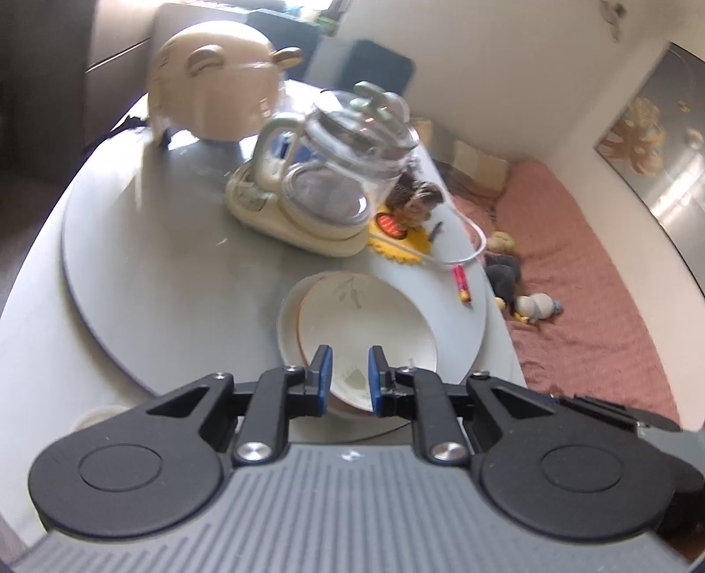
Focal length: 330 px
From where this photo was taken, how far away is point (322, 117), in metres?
Depth: 0.366 metres.
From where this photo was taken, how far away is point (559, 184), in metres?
Depth: 1.637 metres.
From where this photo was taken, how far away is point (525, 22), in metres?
Depth: 1.206 metres.
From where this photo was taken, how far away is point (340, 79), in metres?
Depth: 1.447 metres.
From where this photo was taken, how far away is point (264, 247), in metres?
Depth: 0.470 metres.
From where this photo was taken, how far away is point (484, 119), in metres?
Depth: 1.698 metres.
